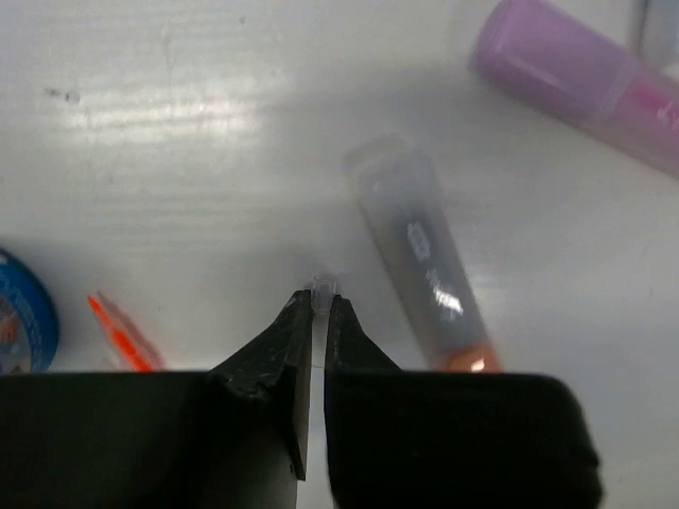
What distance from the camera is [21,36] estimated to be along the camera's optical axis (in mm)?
122

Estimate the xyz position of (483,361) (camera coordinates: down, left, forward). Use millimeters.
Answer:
(37, -52, 151)

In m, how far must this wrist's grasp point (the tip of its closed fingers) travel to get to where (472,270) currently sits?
0.057

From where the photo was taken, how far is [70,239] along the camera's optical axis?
0.140 metres

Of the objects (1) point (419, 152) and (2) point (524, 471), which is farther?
(1) point (419, 152)

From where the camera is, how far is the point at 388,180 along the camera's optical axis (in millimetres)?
132

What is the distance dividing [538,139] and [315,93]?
0.254 feet

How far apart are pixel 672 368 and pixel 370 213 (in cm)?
15.0

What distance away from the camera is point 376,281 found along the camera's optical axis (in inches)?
6.02

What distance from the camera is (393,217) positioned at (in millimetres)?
134

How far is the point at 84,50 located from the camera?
0.406ft

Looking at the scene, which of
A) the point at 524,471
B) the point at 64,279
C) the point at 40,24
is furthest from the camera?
the point at 64,279

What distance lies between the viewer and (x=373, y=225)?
140mm

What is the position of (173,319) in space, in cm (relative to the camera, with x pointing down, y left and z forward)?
(2.2, 6.0, 15.1)

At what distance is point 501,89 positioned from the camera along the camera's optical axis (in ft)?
0.446

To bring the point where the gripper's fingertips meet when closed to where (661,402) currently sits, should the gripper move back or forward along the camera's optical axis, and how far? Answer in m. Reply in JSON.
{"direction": "forward", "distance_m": 0.031}

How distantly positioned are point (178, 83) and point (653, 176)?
16.7cm

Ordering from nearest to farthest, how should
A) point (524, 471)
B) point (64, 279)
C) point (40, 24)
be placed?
1. point (524, 471)
2. point (40, 24)
3. point (64, 279)

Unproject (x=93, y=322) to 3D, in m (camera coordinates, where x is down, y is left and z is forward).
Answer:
(0.023, 0.089, 0.149)

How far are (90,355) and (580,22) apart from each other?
0.669ft

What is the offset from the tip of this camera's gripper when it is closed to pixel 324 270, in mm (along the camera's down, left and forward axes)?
(-12, 0, 1)

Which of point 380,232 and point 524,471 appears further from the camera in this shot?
point 380,232

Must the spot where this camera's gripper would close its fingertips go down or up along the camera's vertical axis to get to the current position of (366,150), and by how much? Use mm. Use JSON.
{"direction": "up", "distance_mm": 53}

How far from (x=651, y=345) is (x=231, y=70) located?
0.193 meters

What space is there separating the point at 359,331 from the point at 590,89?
0.100 meters

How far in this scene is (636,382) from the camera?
0.176 meters
